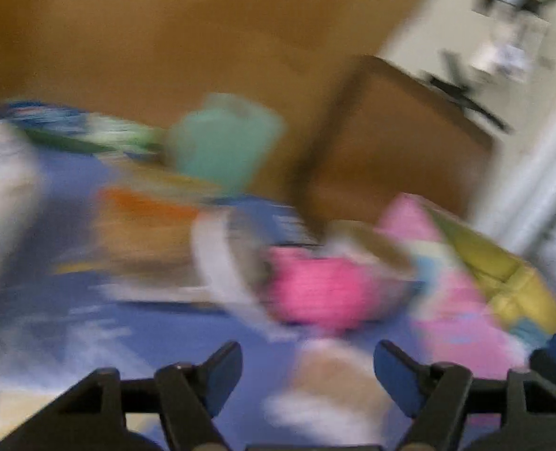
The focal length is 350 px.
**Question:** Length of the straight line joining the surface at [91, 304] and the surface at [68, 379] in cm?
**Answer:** 5.5

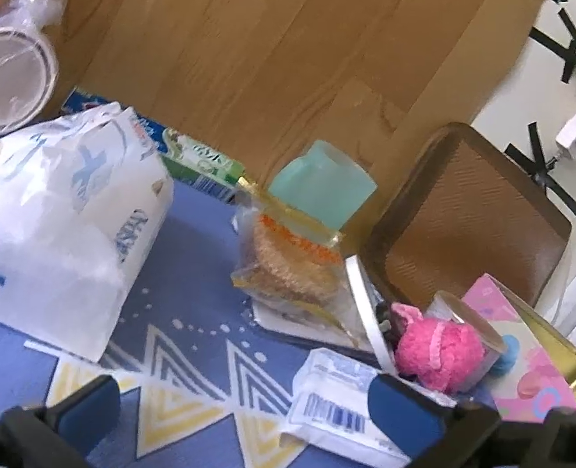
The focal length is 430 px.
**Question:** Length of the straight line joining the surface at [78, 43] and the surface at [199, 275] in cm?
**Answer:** 32.8

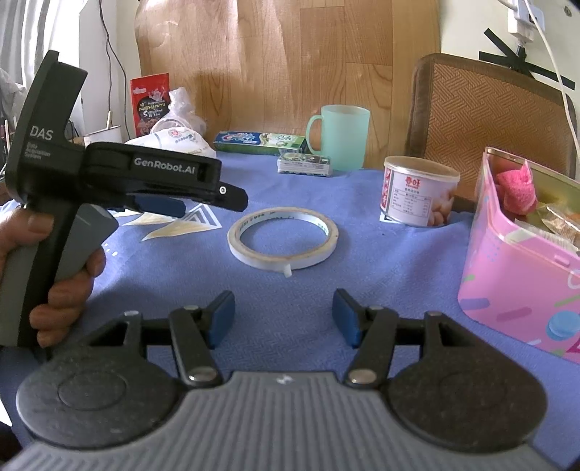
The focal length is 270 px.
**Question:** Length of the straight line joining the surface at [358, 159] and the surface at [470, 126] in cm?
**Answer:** 21.4

